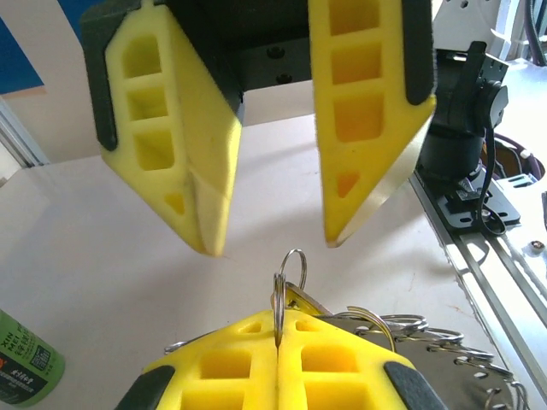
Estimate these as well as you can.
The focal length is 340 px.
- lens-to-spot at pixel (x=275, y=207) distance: 43 cm.
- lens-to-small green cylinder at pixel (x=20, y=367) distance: 27 cm.
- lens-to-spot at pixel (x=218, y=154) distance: 10 cm.
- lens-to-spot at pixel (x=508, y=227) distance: 33 cm.
